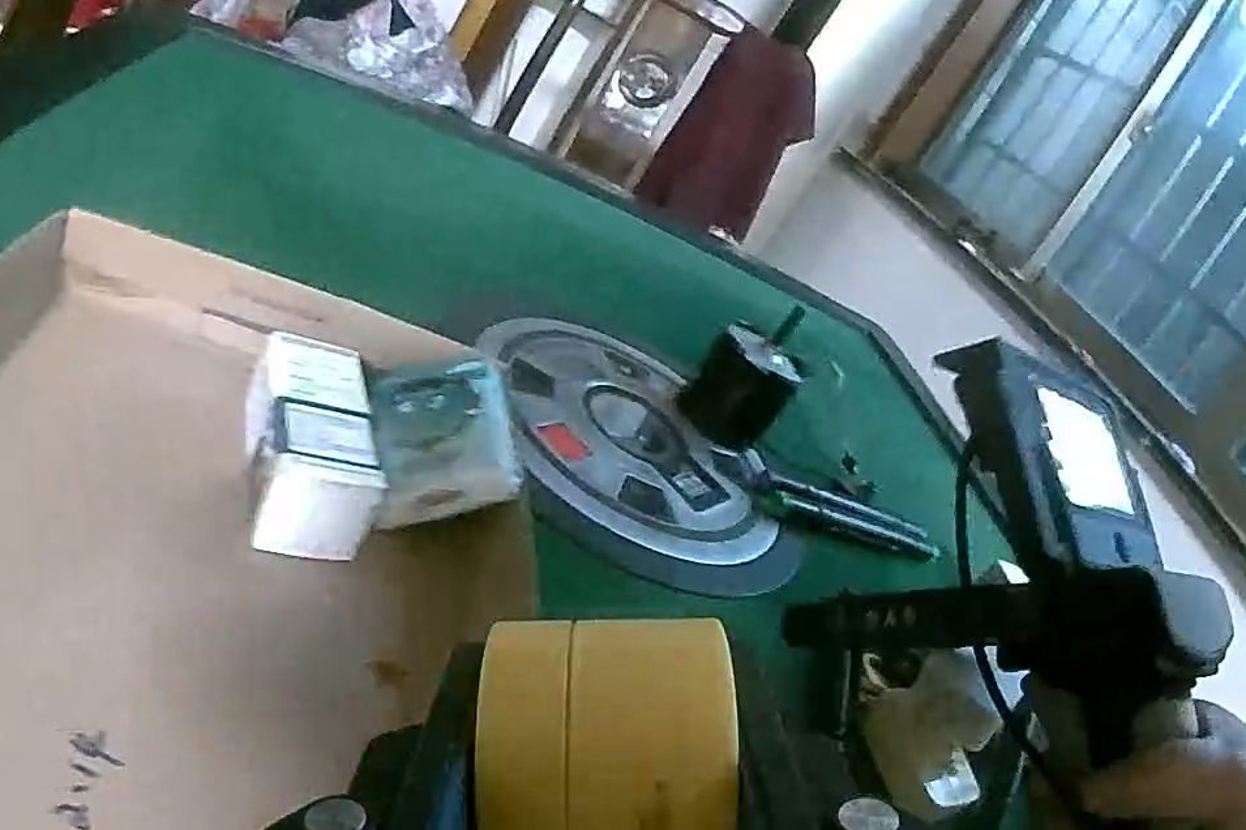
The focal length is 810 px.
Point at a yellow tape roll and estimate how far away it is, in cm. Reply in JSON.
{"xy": [607, 745], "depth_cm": 9.5}
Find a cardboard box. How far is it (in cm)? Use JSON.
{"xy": [5, 640], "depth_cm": 16.3}
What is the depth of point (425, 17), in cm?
163.8
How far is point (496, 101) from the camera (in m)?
2.088
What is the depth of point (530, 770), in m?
0.095
